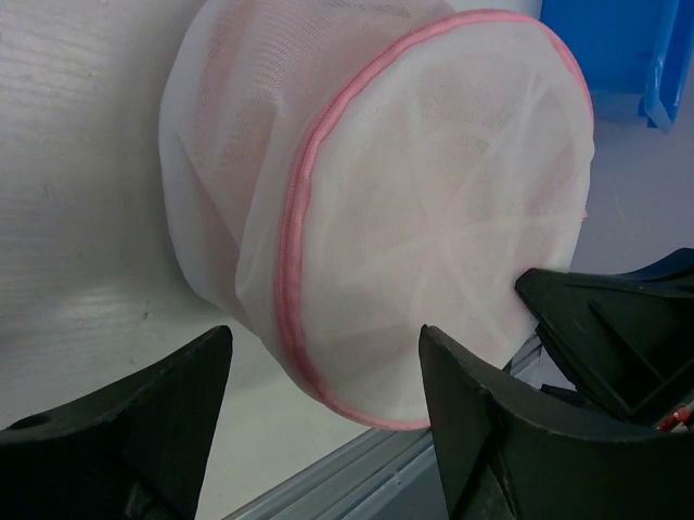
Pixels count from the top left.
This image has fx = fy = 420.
the point at [150, 455]-to-point at [566, 152] depth gap (centimeters) = 9
the point at [284, 303] to the point at [150, 455] dist (centimeters) = 5
direct distance the point at [113, 121]–the point at [589, 470] (centimeters) = 17
depth order the point at [589, 470] vs the point at [284, 303] - farther = point at [284, 303]
the point at [387, 93] camera depth (centimeters) = 12
the point at [362, 457] distance from lens (centimeters) = 35
d(the point at [566, 152], the point at [362, 457]) (centimeters) = 28
camera-to-point at [113, 121] distance (centimeters) = 15
